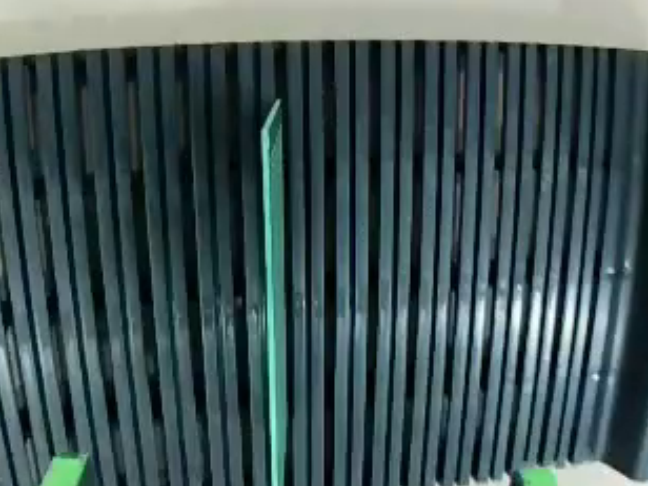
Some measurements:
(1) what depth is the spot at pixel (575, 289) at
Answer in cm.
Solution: Approximately 28.5 cm.
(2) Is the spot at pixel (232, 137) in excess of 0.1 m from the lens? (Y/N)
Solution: Y.
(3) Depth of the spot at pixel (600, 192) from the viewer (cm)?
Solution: Somewhere near 27.8 cm.
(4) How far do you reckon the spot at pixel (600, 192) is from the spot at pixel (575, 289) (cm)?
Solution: Best guess: 3.9 cm.
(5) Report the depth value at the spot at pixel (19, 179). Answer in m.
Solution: It's 0.223 m away.
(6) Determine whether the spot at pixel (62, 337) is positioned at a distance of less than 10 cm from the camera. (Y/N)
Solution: N.
